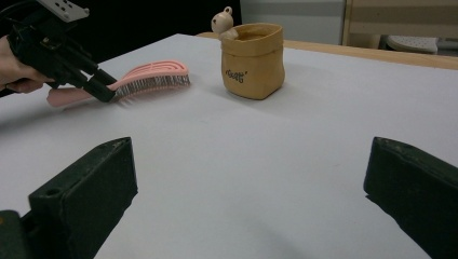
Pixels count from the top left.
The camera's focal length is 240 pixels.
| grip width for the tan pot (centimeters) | 7.5 |
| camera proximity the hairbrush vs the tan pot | tan pot |
